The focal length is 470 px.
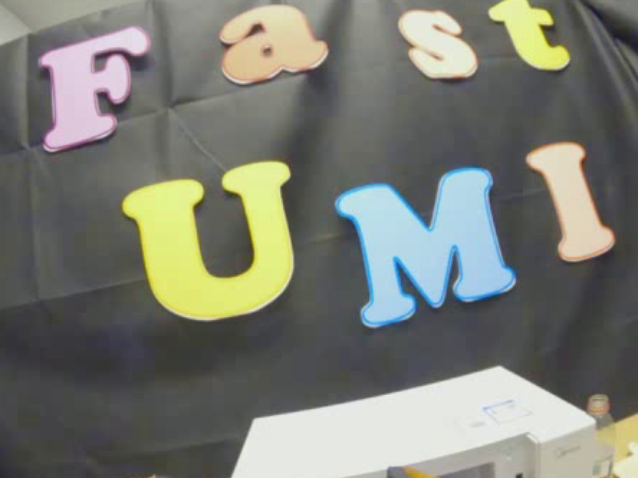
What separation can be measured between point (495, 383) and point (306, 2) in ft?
3.641

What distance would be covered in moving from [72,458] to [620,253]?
136.5 cm

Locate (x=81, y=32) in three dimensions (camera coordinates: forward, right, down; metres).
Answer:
(1.017, -0.623, -0.662)

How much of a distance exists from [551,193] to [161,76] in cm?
98.1

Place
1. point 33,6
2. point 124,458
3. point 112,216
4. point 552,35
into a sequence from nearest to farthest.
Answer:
point 124,458 < point 112,216 < point 552,35 < point 33,6

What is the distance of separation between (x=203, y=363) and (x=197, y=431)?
0.157m

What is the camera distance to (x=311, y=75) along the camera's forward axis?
1.023 meters

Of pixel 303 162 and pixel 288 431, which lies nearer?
pixel 288 431

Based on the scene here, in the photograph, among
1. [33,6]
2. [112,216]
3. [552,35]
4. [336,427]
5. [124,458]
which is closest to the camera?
[336,427]

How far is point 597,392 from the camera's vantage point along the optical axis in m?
0.884

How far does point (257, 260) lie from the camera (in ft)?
2.986

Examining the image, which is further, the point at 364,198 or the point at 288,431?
the point at 364,198

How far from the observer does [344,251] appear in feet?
3.067

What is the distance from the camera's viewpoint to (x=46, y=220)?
0.862 m

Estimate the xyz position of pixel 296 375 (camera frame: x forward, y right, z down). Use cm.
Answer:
(86.3, -4.0, 30.3)

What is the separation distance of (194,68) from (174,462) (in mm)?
1009

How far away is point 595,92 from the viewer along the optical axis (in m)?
1.086

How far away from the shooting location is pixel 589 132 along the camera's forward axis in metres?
1.056

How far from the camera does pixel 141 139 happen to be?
957mm

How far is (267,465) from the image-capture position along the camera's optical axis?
1.630 feet

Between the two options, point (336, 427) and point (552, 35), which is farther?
point (552, 35)

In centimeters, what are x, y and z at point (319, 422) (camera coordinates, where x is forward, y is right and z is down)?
(63.6, 0.6, 31.0)

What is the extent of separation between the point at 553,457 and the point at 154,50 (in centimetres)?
122.0
